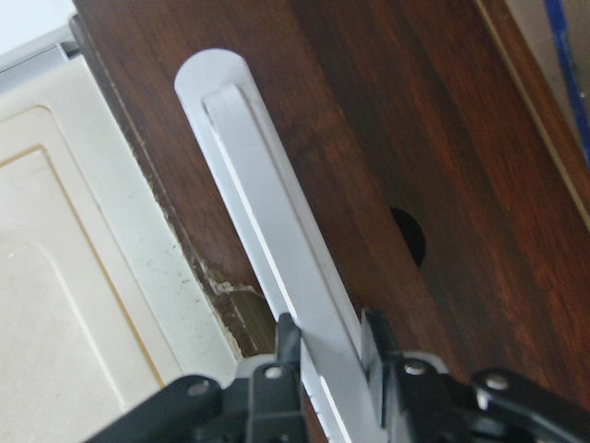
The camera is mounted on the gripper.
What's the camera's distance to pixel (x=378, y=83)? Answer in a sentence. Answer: Pixel (x=378, y=83) sits 0.220 metres from the camera.
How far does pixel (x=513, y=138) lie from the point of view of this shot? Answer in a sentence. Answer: Along the camera's viewing axis, pixel (x=513, y=138) is 0.222 metres out.
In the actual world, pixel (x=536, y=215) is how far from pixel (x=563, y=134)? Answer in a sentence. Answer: The distance from pixel (x=536, y=215) to pixel (x=563, y=134) is 0.045 metres.
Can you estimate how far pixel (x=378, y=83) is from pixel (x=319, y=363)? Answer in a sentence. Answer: The real-world distance between pixel (x=319, y=363) and pixel (x=378, y=83) is approximately 0.143 metres.
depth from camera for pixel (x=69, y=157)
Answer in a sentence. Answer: Pixel (x=69, y=157) has a depth from the camera of 0.216 metres.
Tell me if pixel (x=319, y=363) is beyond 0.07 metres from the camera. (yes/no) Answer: yes
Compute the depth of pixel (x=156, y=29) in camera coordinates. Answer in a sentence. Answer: The camera sees pixel (x=156, y=29) at a depth of 0.182 metres.
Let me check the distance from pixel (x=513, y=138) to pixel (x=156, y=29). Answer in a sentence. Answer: The straight-line distance between pixel (x=513, y=138) and pixel (x=156, y=29) is 0.179 metres.
